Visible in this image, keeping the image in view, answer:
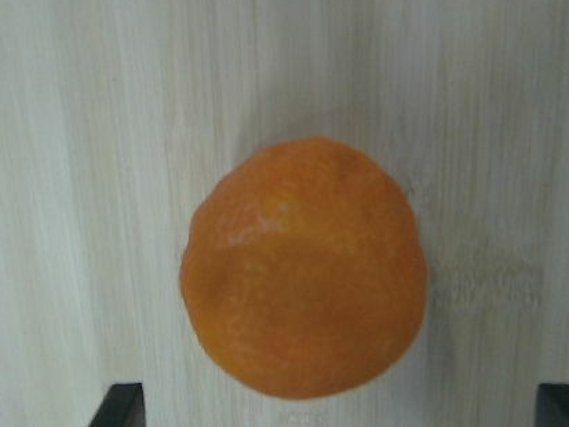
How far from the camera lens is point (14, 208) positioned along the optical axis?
252 mm

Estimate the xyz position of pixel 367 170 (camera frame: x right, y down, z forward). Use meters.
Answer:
(0.025, -0.013, 0.195)

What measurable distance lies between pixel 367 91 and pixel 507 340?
105 mm

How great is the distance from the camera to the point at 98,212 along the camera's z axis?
0.806 ft

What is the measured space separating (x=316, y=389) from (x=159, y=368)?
11.0 cm

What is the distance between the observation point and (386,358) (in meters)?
0.17

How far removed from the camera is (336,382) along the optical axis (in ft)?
0.57

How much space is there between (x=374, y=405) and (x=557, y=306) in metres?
0.08

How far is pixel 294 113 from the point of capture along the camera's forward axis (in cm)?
21.9

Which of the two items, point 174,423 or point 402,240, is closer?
point 402,240

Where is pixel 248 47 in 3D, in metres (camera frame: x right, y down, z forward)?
(-0.012, -0.056, 0.214)

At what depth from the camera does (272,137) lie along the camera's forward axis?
0.732 ft

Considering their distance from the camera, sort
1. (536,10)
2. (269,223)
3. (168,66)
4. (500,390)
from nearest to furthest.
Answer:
(269,223), (536,10), (168,66), (500,390)

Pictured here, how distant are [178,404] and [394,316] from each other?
135 millimetres

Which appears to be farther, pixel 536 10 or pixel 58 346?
pixel 58 346

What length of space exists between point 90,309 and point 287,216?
0.13 metres

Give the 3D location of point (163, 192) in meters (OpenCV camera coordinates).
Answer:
(-0.045, -0.008, 0.238)

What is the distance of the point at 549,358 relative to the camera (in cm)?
23.6

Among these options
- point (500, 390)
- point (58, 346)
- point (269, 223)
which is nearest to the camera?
point (269, 223)

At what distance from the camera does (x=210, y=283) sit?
6.70 inches

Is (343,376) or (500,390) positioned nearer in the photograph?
(343,376)

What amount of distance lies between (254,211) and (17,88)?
0.12 metres

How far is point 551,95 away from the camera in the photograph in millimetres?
204
